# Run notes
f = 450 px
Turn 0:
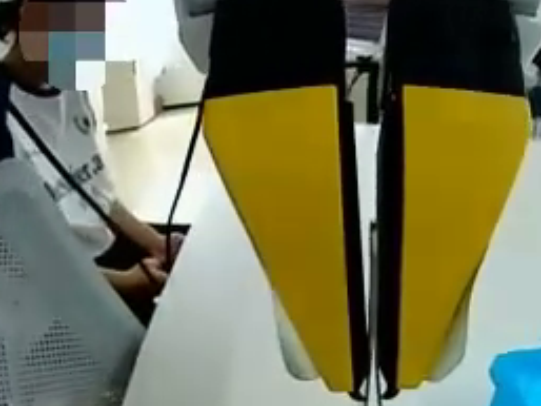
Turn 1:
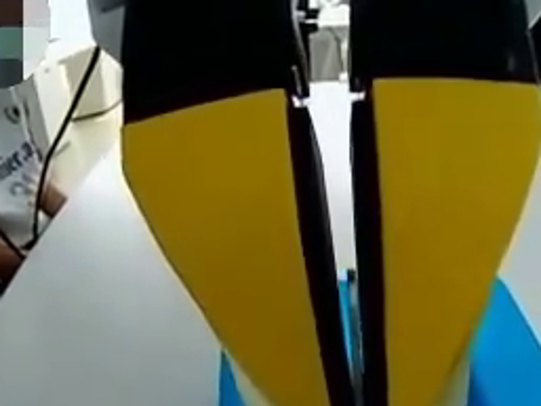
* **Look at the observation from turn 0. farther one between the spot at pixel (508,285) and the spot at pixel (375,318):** The spot at pixel (508,285)
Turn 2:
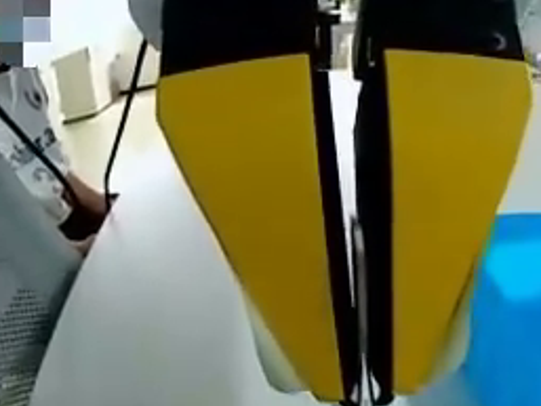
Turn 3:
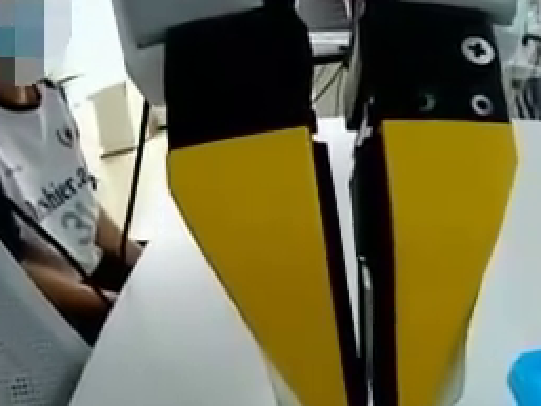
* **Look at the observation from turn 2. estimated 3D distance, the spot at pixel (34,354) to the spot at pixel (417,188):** 26.2 cm
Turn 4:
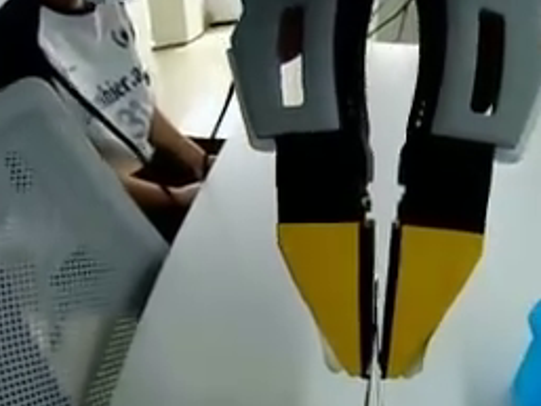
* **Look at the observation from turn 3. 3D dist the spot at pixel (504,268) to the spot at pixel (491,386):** 11.5 cm
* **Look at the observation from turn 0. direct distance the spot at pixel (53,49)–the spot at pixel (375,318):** 83.7 cm
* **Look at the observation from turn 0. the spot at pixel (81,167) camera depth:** 81.3 cm
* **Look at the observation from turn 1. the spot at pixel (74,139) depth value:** 346.6 cm
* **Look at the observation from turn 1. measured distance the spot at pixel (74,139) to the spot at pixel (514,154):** 385.2 cm
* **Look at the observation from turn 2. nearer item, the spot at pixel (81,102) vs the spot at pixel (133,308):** The spot at pixel (133,308)
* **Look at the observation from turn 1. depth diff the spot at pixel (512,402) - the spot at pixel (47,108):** -307.3 cm
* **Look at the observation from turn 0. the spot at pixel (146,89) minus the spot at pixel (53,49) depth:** 354.2 cm
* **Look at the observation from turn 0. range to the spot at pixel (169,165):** 306.1 cm
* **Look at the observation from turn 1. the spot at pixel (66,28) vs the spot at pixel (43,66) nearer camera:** The spot at pixel (43,66)
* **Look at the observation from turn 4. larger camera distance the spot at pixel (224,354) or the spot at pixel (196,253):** The spot at pixel (196,253)
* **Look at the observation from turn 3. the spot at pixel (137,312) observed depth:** 28.3 cm
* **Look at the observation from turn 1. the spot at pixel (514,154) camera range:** 4.4 cm
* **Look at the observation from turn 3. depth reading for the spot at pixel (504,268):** 26.8 cm
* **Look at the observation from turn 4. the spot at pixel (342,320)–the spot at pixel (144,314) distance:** 18.2 cm
